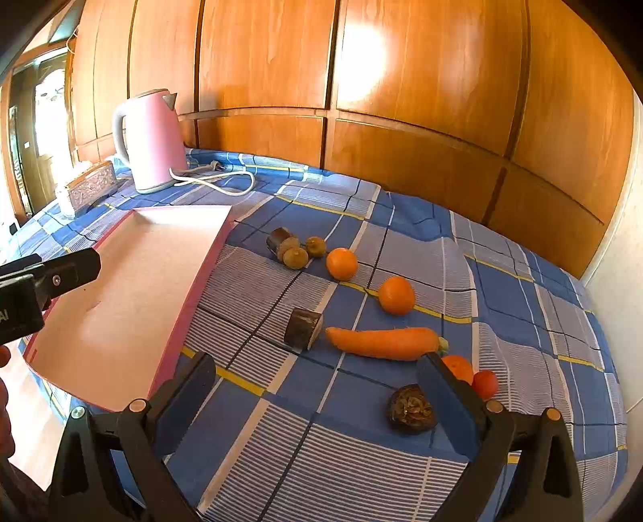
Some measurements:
Q: Figure out whether the matt woven checked cloth at pixel (502,281) or the carrot at pixel (382,341) is nearer the camera. Format: JSON
A: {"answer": "carrot"}
Q: The surface at (433,188) vs the surface at (351,354): is the first one farther from the camera? Format: JSON
A: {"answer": true}
Q: Range to the surface at (403,440) (centimeters)? A rough figure will do. Format: JSON
A: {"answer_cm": 15}
Q: The surface at (268,167) is how far from the camera (centimeters)? A rough figure will do. Format: JSON
A: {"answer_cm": 54}
Q: what is distance of the surface at (388,292) to the camera
In centimeters, please. A rough figure will do. Format: JSON
A: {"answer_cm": 24}
Q: For this image, determine the depth of the surface at (481,314). In centimeters, please. A rough figure will do. Format: JSON
A: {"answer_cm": 24}
Q: how about the surface at (155,111), is it farther than 15 centimeters from the camera
Format: JSON
A: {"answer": true}
